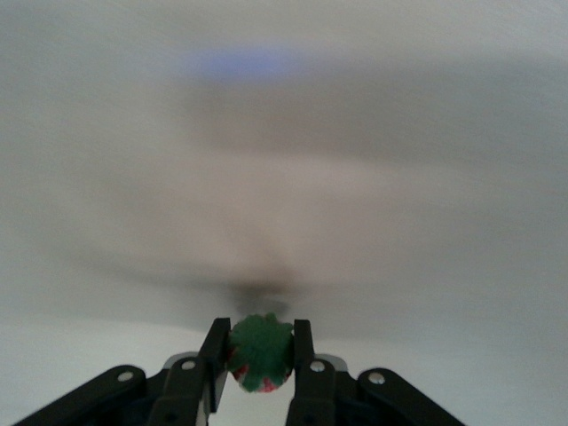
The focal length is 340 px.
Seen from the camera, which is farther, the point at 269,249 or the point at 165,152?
the point at 269,249

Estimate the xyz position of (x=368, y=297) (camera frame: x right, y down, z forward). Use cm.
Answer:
(3.9, 4.0, 16.3)

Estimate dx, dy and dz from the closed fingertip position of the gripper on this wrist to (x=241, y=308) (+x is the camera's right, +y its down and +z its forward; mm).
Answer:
(-11, -14, 4)

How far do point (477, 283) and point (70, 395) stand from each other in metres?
0.164

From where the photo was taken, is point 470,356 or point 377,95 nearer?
point 377,95

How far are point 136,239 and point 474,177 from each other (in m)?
0.142

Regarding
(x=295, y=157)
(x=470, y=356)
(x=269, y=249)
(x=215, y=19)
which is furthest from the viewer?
(x=470, y=356)

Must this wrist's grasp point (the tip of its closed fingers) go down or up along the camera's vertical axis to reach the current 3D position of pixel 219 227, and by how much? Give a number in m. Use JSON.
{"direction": "up", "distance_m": 0.054}

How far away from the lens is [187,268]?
0.156 m

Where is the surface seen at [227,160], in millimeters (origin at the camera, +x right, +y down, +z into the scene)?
(-22, -21, 131)

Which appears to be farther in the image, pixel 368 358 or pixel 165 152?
pixel 368 358

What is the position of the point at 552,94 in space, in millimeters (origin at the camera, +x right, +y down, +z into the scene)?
(92, -41, 118)

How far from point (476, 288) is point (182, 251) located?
13.6cm

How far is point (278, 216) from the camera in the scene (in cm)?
14.3

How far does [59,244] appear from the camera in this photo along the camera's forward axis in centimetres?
15.2

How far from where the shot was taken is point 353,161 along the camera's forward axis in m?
0.131

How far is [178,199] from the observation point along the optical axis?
0.140 m

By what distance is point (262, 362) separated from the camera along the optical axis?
13.0 centimetres

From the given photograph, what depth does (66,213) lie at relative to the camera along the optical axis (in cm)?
14.4

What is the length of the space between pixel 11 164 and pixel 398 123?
0.150 meters

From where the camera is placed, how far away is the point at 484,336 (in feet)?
0.570

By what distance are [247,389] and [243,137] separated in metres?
0.097

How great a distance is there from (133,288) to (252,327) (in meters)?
0.064

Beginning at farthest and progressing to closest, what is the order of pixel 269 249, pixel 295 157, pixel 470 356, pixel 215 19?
pixel 470 356
pixel 269 249
pixel 295 157
pixel 215 19

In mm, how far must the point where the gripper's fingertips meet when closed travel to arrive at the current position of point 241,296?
23

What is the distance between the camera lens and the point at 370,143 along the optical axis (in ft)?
0.417

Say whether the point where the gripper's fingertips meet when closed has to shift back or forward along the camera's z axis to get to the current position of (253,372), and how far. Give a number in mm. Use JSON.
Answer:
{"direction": "back", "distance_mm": 35}
